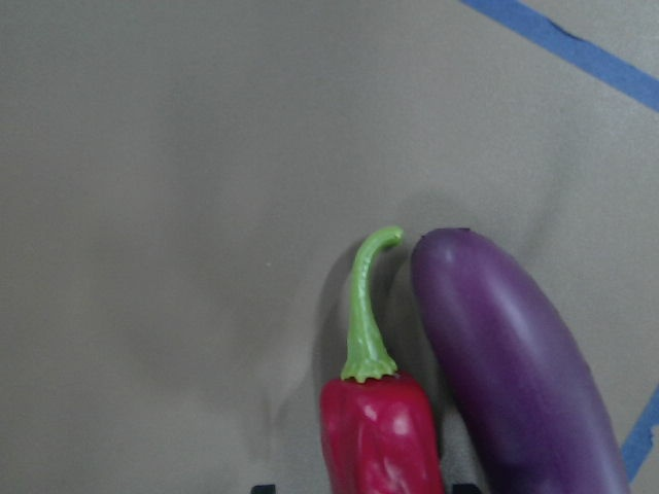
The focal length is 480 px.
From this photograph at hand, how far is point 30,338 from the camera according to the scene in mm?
177

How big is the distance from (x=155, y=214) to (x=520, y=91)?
0.138m

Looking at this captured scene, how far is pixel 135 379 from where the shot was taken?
0.177 metres

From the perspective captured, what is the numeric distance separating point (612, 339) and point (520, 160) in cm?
7.2

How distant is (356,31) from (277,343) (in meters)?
0.116

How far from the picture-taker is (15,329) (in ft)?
0.581

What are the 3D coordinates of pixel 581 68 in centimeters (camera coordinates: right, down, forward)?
(8.9, -6.4, 16.8)

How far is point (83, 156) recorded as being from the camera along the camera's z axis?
0.571 feet

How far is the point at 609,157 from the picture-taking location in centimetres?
16.9

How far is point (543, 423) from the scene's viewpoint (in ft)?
0.447

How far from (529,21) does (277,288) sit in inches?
5.15

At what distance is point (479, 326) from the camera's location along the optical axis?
141 mm

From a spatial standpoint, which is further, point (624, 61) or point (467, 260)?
point (624, 61)

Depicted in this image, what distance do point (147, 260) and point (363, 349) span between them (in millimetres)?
85

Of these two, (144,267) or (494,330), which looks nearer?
(494,330)

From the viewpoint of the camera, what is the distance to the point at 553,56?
16.9 cm

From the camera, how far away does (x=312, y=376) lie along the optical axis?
0.174 meters

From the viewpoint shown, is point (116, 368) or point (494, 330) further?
point (116, 368)

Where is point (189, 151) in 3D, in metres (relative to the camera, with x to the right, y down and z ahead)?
(-0.050, -0.035, 0.173)

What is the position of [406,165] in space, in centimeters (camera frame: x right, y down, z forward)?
(2.7, -3.0, 17.1)

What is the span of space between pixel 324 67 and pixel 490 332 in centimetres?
10.6
